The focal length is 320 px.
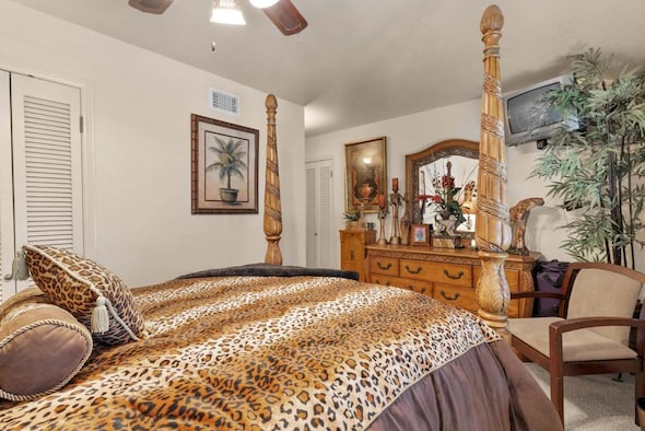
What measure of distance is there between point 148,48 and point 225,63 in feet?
1.88

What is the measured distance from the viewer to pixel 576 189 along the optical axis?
7.56ft

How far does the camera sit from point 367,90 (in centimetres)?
321

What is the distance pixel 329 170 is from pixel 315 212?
70cm

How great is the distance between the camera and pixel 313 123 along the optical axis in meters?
4.38

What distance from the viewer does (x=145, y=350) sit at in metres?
0.85

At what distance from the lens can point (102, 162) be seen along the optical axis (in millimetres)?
2360

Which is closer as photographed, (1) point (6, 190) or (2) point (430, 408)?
(2) point (430, 408)

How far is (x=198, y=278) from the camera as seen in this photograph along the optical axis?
188 cm

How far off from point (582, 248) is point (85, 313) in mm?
2964

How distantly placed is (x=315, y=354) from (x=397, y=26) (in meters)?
2.14

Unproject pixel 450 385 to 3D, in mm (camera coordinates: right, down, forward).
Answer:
(399, 526, 985)

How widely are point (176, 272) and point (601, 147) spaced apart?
343 cm

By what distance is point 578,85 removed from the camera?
2334 mm

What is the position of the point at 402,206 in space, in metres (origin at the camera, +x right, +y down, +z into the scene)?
(1.00, -0.11, 3.96)

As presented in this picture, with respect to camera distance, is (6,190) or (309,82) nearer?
(6,190)

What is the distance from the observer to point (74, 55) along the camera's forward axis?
224 cm

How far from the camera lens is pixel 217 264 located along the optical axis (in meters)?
3.04

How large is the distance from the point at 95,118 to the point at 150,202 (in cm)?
68

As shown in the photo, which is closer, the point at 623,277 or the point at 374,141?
the point at 623,277

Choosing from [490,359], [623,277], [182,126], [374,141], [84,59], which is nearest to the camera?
[490,359]

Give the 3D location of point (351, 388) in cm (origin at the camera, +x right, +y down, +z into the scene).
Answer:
(7, 42, 77)

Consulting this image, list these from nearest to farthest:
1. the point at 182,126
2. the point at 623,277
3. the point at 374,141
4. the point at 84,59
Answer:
1. the point at 623,277
2. the point at 84,59
3. the point at 182,126
4. the point at 374,141
